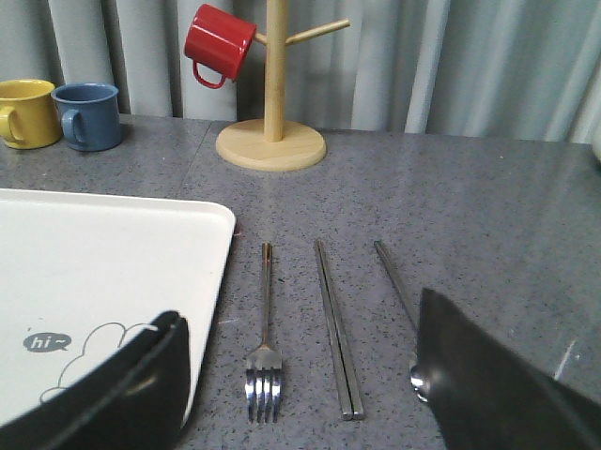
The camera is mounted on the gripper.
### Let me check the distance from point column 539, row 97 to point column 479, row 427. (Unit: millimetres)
Around 716 millimetres

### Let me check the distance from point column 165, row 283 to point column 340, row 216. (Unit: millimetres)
Around 198 millimetres

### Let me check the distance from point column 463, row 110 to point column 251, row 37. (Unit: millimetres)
Around 353 millimetres

